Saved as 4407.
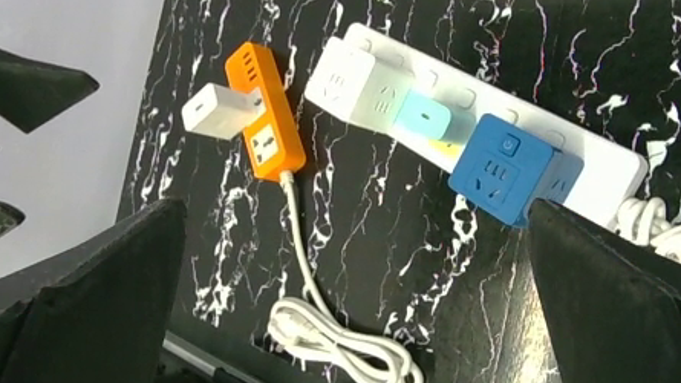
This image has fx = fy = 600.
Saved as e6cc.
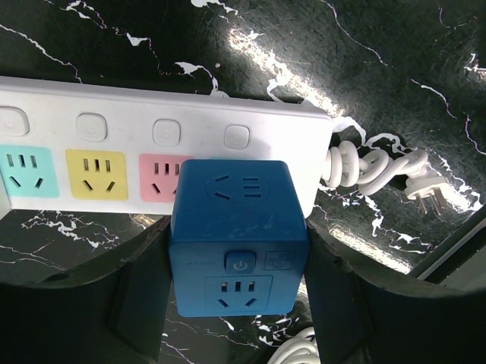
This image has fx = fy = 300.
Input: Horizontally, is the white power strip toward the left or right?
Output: left
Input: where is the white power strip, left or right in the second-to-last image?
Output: right
